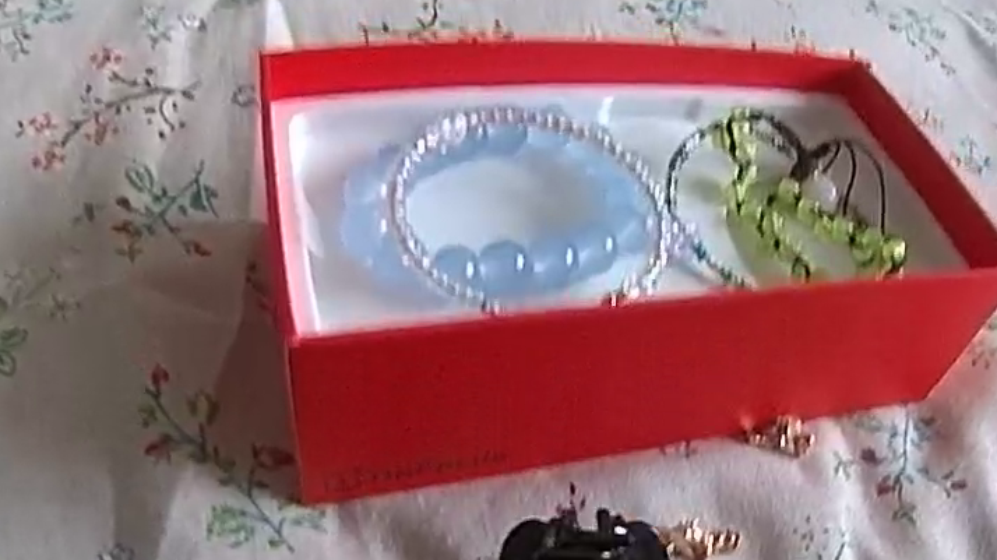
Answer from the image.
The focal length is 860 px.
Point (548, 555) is 62 millimetres above the bed.
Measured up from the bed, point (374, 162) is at 33 millimetres.
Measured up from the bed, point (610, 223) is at 33 millimetres.
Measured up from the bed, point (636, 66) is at 38 millimetres.
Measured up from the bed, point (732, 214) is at 27 millimetres.
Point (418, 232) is 33 millimetres above the bed.
